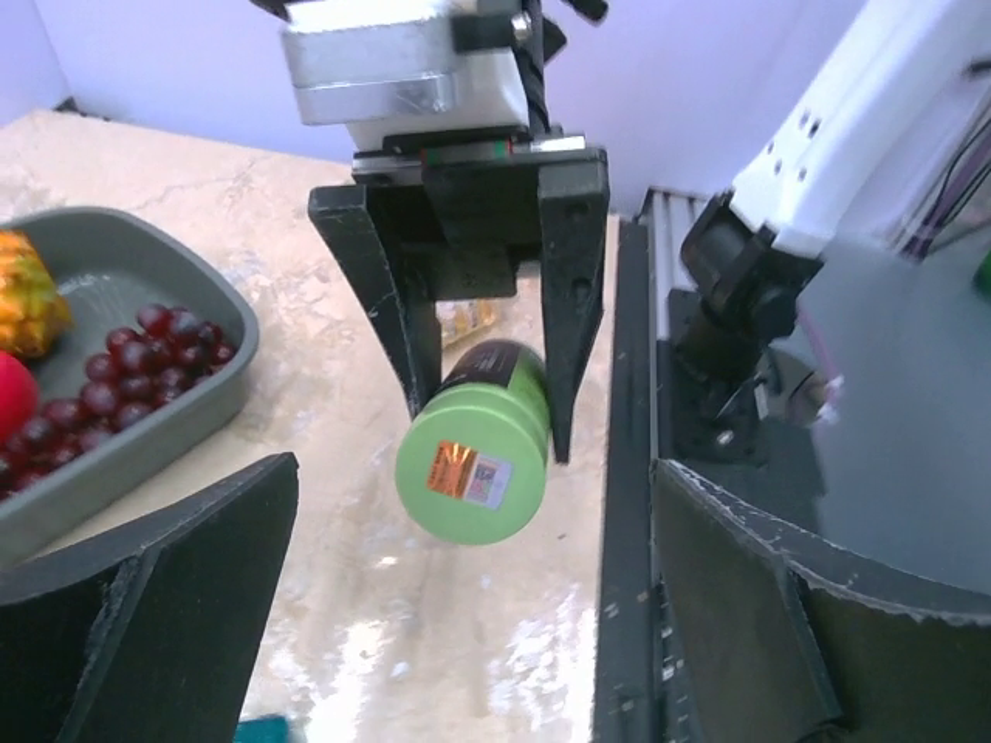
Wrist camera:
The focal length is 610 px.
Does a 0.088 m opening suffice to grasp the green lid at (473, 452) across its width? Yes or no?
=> Yes
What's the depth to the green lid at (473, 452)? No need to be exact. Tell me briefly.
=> 0.19 m from the camera.
